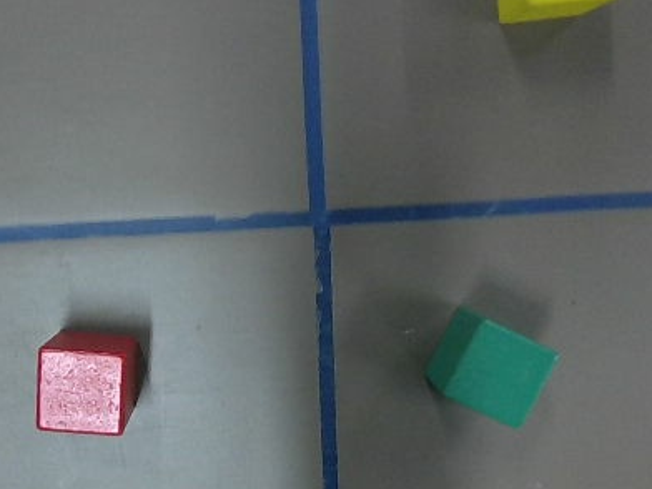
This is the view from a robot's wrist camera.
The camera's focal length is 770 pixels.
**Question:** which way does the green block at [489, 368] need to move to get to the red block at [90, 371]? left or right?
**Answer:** left

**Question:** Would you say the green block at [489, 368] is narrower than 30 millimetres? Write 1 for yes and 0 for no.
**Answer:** 0

